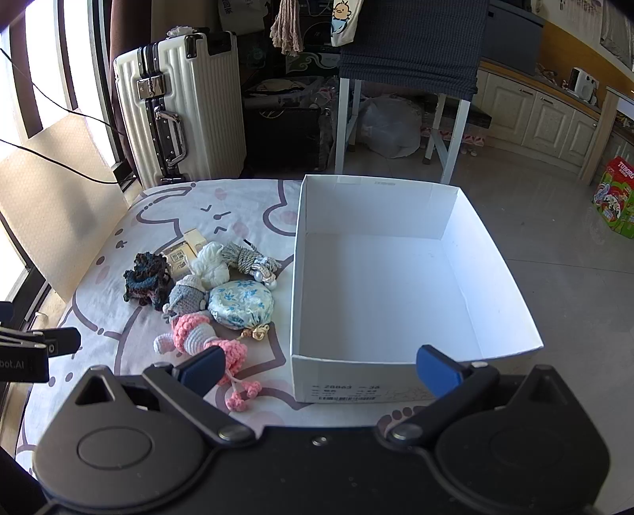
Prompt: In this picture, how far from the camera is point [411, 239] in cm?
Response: Roughly 52.8 cm.

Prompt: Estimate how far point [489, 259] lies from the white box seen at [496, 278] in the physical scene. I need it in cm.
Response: My estimate is 3.2 cm.

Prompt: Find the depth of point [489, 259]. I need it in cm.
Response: Around 36.5 cm.

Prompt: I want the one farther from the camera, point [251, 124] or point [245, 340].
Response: That's point [251, 124].

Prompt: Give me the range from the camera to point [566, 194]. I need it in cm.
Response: Its depth is about 115.5 cm.

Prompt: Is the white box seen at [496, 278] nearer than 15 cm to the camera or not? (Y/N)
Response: N.

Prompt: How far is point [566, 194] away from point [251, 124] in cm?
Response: It's about 159.9 cm.

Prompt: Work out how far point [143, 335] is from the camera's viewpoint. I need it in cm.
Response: 36.8 cm.

